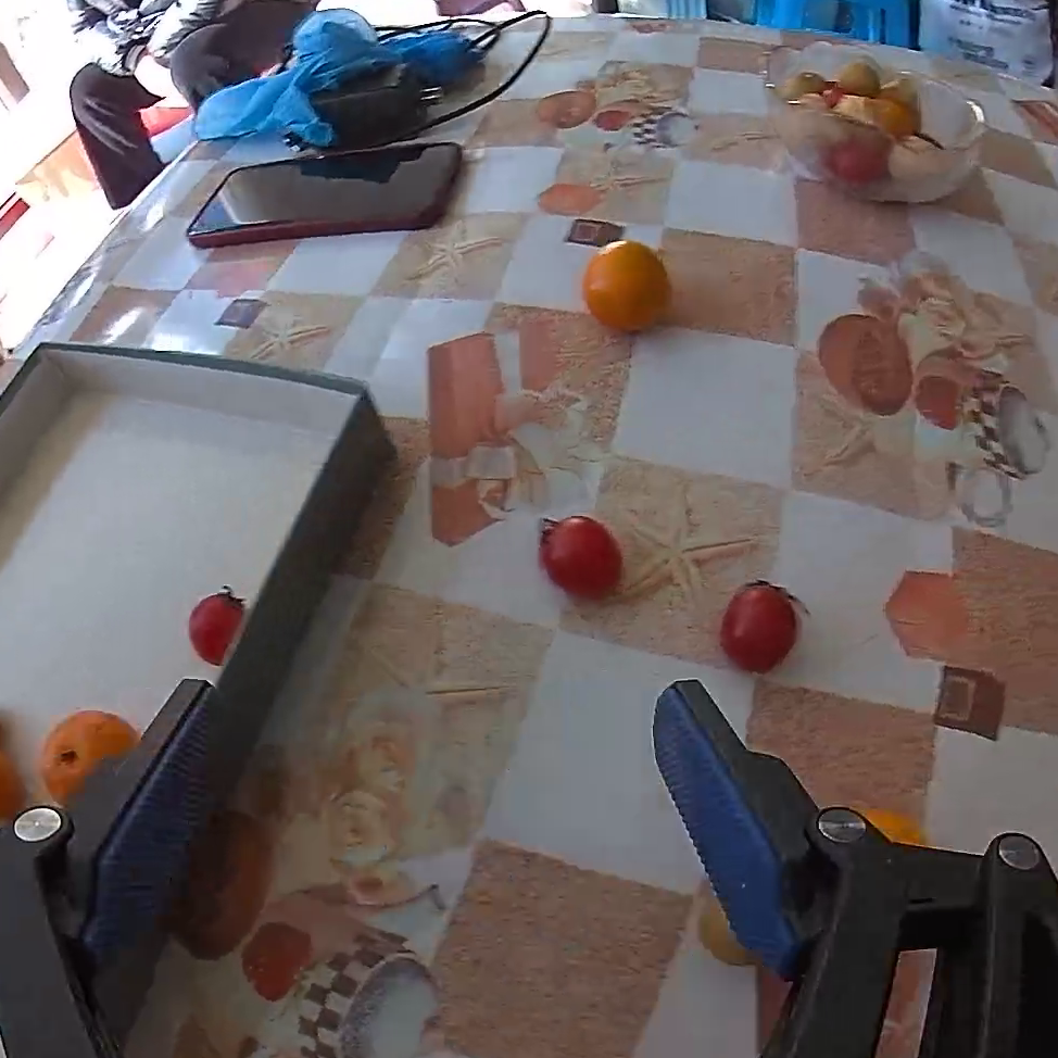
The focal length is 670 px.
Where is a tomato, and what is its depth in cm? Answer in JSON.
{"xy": [580, 554], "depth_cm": 18.9}
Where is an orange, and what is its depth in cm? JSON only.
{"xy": [628, 289], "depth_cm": 22.9}
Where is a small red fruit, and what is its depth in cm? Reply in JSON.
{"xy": [217, 618], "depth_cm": 20.0}
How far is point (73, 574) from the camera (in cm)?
25.3
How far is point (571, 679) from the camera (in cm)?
18.9
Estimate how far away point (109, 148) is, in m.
1.27
